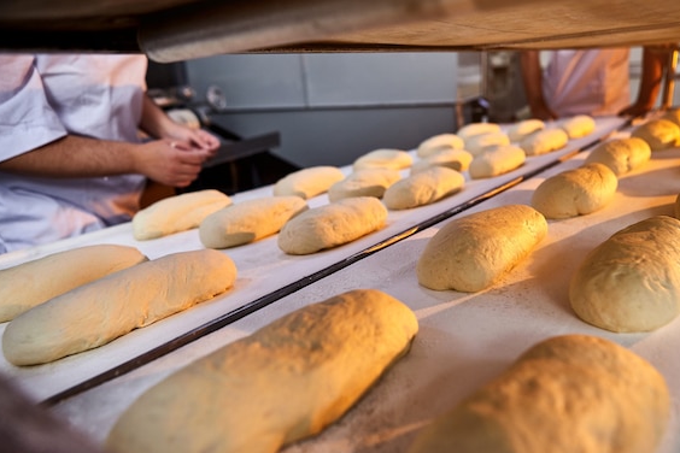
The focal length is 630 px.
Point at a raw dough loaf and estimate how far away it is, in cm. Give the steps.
Location: (116, 305)
Endpoints: (3, 348), (232, 262)
Span in pixels = √((232 - 3)² + (348 - 262)²) = 245 px
Real span ≈ 29.9 cm
Depth = focal length × real span / span in pixels = 630 × 29.9 / 245 = 76.9 cm
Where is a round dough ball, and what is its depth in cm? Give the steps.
Location: (575, 192)
Endpoints: (532, 205), (616, 178)
Span in pixels = √((616 - 532)² + (205 - 178)²) = 88 px
Real span ≈ 14.2 cm
Depth = focal length × real span / span in pixels = 630 × 14.2 / 88 = 101.7 cm
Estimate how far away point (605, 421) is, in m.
0.55
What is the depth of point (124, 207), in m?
1.44
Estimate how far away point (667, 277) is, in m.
0.71
